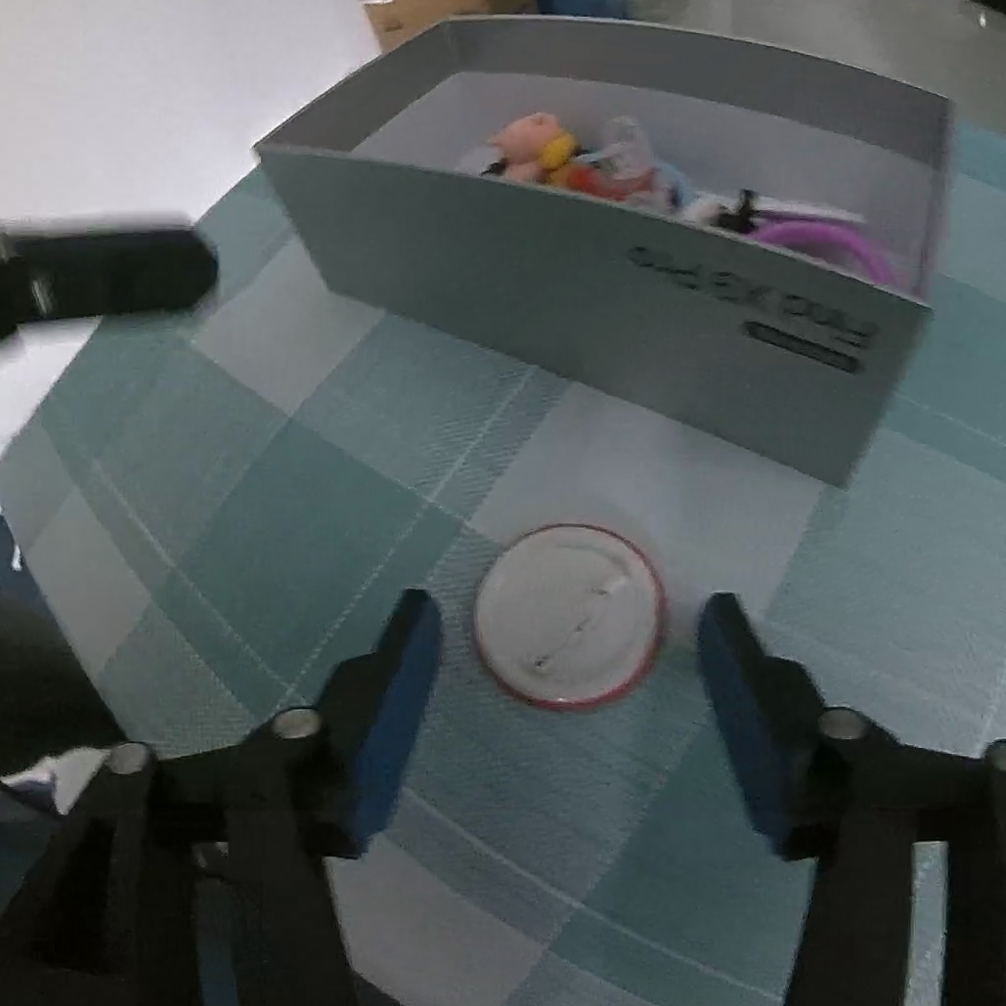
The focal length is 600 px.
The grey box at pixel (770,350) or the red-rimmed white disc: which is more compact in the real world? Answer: red-rimmed white disc
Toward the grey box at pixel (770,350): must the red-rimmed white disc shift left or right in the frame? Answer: right
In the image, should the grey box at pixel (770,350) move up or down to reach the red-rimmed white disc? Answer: down
